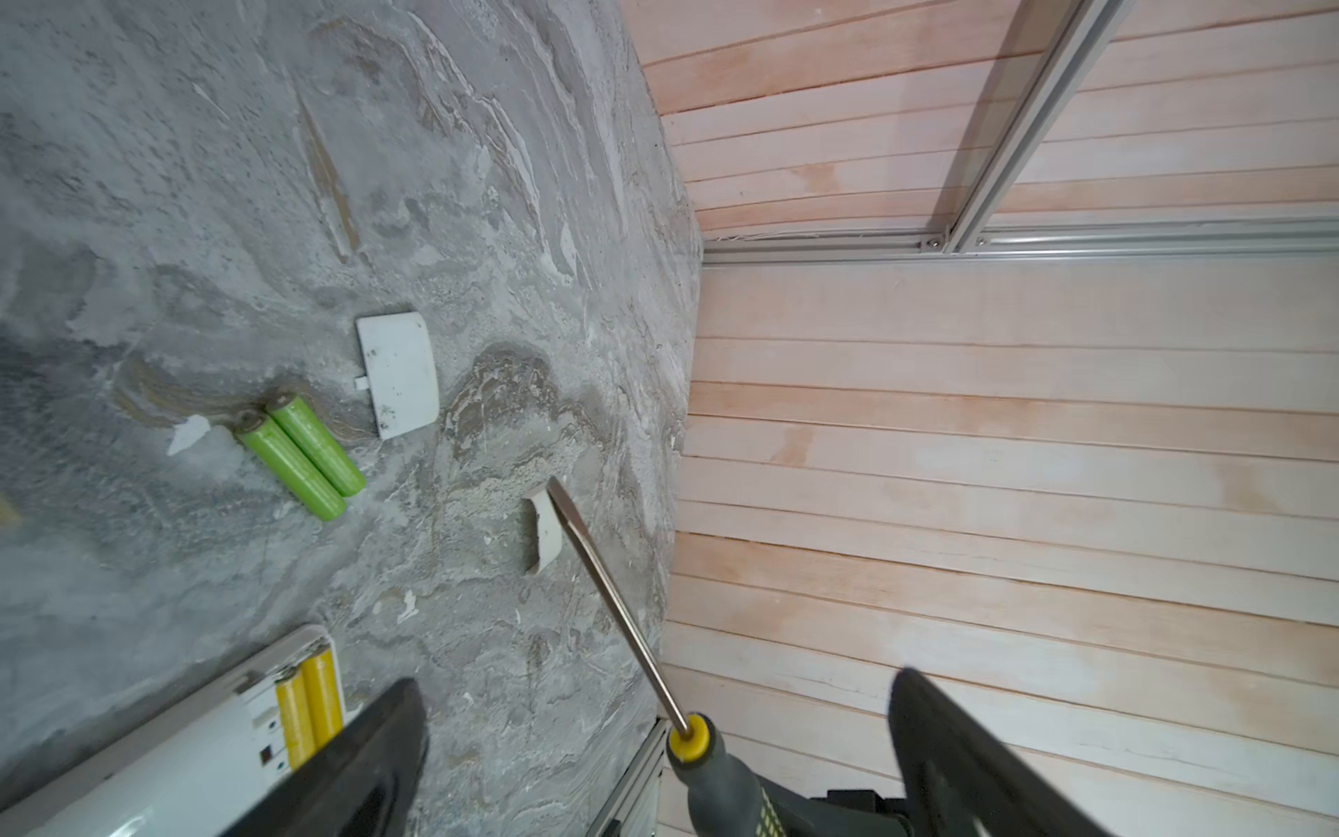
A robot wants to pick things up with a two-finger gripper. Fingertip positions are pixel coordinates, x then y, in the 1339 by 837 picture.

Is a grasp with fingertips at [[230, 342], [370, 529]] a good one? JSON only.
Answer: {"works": true}

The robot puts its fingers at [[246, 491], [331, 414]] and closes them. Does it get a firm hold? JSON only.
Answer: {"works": true}

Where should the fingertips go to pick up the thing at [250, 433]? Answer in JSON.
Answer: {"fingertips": [[250, 509], [343, 416]]}

